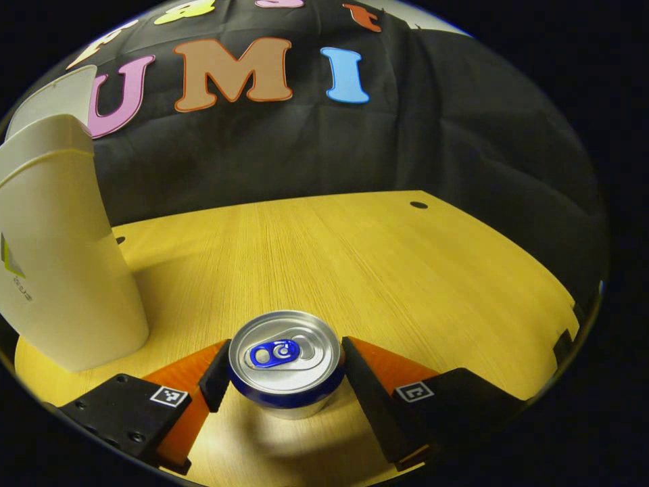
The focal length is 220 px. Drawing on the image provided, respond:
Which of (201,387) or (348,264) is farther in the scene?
(348,264)

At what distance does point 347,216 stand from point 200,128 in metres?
0.470

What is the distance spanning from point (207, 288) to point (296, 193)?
45.4 centimetres

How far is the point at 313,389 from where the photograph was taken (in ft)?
0.309

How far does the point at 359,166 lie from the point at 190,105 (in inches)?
21.72

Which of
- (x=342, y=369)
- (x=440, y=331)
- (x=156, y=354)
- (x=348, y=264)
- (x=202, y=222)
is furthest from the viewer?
(x=202, y=222)

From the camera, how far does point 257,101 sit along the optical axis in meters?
0.438

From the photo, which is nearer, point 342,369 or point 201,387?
point 201,387

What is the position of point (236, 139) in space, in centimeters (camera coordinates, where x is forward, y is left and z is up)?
(48.5, 22.5, 32.7)

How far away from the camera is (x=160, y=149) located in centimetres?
39.3

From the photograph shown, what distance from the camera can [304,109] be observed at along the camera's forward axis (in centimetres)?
49.9

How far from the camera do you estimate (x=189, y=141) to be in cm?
42.3

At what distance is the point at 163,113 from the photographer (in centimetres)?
33.5

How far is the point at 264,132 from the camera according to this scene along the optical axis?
502mm

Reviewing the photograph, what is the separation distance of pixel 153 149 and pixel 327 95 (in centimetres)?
52.7

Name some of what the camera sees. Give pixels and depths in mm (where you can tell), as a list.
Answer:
- pop can [286,358]: 105 mm
- white garbage bin [56,271]
- wooden desk [367,271]: 325 mm

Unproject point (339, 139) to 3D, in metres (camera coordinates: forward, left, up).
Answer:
(0.585, -0.060, 0.358)

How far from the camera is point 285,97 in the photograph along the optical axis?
1.507 feet
